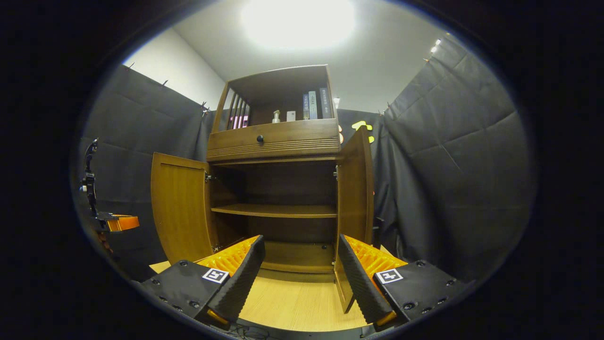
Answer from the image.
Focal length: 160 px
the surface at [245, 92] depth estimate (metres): 0.742
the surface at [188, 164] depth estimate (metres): 0.453
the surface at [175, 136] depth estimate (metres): 0.848
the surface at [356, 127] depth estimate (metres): 1.323
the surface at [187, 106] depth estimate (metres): 0.915
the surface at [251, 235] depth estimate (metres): 0.888
